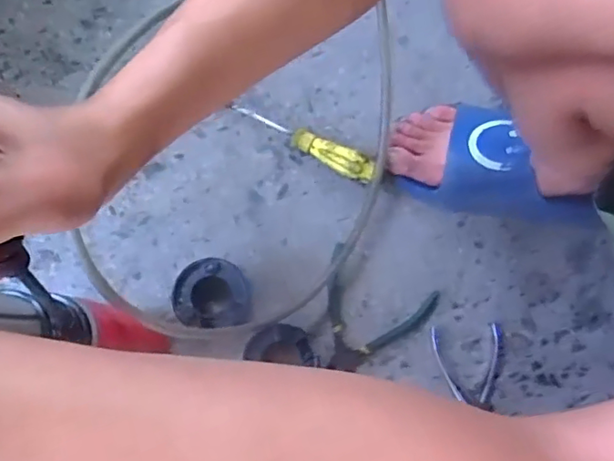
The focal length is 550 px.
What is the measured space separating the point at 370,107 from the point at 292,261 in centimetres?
21.3

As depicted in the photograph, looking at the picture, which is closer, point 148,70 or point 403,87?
point 148,70

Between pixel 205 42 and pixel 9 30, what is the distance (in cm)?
51.7

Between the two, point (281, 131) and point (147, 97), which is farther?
point (281, 131)

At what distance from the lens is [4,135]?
0.706 ft

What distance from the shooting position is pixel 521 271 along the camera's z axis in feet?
2.087

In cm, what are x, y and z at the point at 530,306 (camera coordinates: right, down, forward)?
(25.6, 8.7, 62.7)

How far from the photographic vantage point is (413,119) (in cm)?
62.8

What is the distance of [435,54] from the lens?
692 mm

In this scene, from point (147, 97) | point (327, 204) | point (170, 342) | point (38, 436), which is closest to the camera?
point (38, 436)

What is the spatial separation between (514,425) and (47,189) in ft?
0.629

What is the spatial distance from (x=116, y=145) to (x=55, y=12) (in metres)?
0.524

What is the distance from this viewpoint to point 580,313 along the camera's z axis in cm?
62.7

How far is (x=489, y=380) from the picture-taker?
609 millimetres

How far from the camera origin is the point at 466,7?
24.0 centimetres

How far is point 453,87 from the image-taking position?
26.93 inches

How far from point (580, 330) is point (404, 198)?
0.250m

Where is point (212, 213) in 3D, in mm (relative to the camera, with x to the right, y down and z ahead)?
(-110, -20, 638)

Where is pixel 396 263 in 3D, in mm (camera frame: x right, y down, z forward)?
(104, 38, 634)

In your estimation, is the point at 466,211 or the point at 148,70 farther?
the point at 466,211

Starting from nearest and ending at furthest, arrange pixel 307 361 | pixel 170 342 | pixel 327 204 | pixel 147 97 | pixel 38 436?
pixel 38 436 < pixel 147 97 < pixel 170 342 < pixel 307 361 < pixel 327 204

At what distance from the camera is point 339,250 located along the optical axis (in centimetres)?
60.5

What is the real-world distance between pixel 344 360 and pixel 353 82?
0.329 metres
